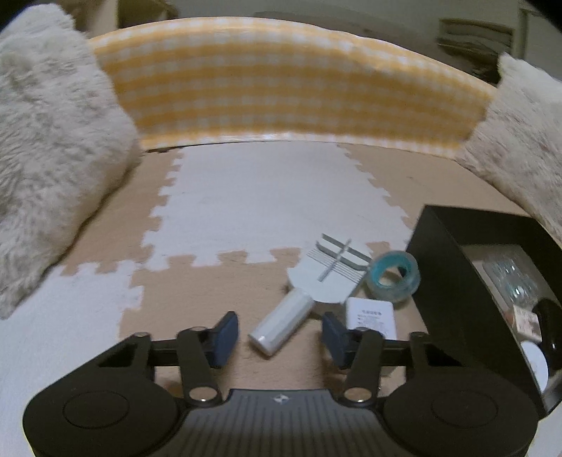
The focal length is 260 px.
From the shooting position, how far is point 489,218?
0.195 m

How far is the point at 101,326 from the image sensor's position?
0.530 feet

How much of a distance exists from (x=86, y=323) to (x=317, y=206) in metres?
0.258

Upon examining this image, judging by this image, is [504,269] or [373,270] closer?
[373,270]

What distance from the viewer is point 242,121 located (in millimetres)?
415

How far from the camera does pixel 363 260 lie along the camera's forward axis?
18.7 centimetres

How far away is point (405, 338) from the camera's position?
17.2 centimetres

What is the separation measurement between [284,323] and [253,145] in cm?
35.8

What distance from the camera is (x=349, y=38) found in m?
0.309

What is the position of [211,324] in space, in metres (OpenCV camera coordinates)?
(-0.048, 0.048, 0.175)

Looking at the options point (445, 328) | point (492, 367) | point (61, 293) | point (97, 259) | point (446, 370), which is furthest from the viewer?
point (97, 259)

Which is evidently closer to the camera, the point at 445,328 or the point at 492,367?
the point at 492,367

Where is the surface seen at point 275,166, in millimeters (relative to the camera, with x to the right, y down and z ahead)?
(-6, -128, 362)

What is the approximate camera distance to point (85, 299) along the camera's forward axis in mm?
176

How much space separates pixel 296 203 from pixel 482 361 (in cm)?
24.2

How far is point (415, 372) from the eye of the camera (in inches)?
2.70

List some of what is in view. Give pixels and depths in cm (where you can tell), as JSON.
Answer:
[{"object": "small white box", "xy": [372, 316], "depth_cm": 15.9}, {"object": "teal tape roll", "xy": [393, 278]}, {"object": "black box", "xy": [450, 281], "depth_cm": 15.2}, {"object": "yellow checked bolster", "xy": [288, 81], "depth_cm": 35.5}]

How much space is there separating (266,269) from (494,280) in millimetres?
245
